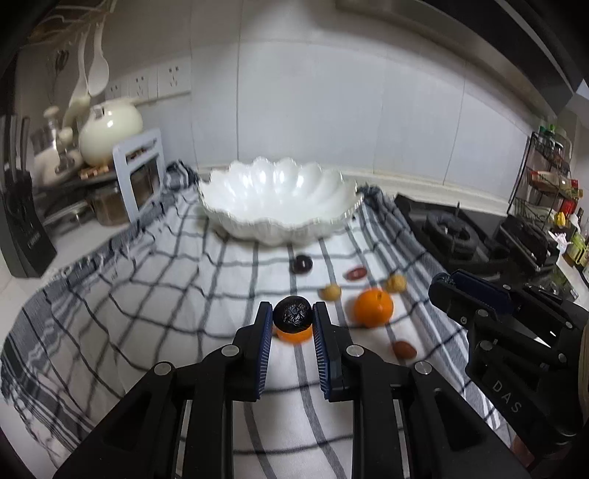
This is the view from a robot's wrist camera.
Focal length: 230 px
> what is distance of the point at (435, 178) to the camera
0.549 m
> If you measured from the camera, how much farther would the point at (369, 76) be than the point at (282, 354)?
0.168 m
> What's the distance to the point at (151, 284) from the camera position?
0.268 m
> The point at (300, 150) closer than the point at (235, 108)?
No
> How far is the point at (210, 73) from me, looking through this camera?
0.358 m
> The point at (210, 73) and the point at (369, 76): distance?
0.357 m
